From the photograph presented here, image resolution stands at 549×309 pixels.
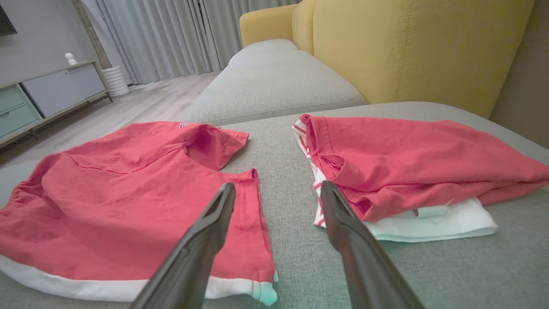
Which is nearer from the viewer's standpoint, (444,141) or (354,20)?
(444,141)

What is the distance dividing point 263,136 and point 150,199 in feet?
0.595

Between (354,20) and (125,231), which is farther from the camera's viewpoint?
(354,20)

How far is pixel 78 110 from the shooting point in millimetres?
2455

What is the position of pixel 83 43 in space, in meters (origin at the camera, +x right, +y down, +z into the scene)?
(-2.379, -1.599, 2.501)

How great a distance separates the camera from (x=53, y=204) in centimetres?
20.9

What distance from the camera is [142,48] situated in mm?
3133

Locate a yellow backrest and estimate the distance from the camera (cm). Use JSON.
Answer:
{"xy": [407, 47], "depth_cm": 46.1}

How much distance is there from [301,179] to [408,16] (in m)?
0.466

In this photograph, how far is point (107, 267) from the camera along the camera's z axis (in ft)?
0.549

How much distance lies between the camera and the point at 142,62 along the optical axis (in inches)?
127.52

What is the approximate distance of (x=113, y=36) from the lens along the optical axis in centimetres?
301.1

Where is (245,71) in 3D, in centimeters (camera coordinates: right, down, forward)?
(-12.4, -43.0, 90.1)

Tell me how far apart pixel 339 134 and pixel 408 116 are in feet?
0.673

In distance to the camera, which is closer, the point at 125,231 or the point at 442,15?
the point at 125,231

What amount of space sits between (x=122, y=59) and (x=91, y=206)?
4.110 m

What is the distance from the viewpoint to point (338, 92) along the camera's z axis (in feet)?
1.934

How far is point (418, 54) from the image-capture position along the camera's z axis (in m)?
0.459
